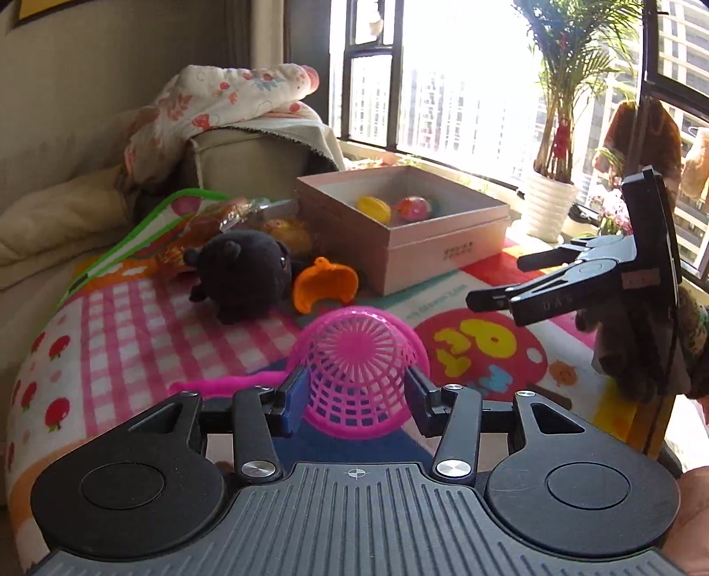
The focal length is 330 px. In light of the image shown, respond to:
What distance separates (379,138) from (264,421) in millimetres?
3225

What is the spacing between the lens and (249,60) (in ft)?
2.262

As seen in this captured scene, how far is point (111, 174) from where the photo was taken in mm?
581

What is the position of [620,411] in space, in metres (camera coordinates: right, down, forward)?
(0.212, 0.095, 0.189)

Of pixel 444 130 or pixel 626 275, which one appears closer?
pixel 626 275

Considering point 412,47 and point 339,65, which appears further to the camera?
point 339,65

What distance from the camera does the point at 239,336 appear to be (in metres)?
0.260

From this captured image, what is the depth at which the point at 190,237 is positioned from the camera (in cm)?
37.4

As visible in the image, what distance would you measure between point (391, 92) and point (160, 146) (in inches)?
103.93

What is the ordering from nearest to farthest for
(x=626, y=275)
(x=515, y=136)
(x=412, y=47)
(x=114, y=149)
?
1. (x=626, y=275)
2. (x=114, y=149)
3. (x=515, y=136)
4. (x=412, y=47)

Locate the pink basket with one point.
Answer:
(360, 367)

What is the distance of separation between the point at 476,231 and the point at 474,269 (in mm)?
45

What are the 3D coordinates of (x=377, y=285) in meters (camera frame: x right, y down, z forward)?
(0.021, -0.008, 0.315)

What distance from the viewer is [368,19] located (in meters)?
2.194

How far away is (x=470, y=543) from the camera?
0.039 meters

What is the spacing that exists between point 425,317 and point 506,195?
7.012 feet

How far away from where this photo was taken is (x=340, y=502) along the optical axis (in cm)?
5.1

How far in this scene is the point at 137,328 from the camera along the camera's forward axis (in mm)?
251
